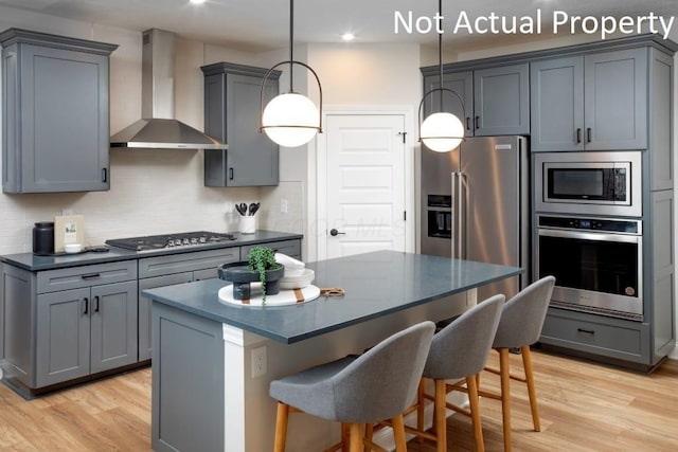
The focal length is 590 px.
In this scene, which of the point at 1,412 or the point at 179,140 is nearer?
the point at 1,412

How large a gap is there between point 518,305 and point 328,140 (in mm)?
2754

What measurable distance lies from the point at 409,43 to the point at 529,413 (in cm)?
328

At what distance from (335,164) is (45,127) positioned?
237 cm

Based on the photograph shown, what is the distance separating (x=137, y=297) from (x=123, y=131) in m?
1.30

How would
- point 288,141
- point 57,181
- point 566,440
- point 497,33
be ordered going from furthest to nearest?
point 497,33, point 57,181, point 566,440, point 288,141

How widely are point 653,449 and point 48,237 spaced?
4.00 metres

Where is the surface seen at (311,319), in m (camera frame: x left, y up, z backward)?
(0.11, -0.38, -2.42)

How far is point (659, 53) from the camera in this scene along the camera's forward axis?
4.26 meters

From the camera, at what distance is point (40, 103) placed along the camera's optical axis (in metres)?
3.98

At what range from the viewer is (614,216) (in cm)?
432

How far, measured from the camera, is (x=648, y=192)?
4.16 metres

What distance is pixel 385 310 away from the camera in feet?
8.42

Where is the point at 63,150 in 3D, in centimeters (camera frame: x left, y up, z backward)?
(191, 52, -411)

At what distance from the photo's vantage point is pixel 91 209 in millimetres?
4598

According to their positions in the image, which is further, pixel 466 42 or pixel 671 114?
pixel 466 42

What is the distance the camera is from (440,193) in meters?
5.14

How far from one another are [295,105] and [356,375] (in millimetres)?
1177

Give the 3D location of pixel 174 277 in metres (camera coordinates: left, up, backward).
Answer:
(1.24, -0.39, -4.46)

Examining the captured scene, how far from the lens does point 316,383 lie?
2.22m

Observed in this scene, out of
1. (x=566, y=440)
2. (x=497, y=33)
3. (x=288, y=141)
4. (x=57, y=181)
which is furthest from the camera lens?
(x=497, y=33)

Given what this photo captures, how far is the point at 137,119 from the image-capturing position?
15.9 ft

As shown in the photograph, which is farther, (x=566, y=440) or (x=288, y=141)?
(x=566, y=440)
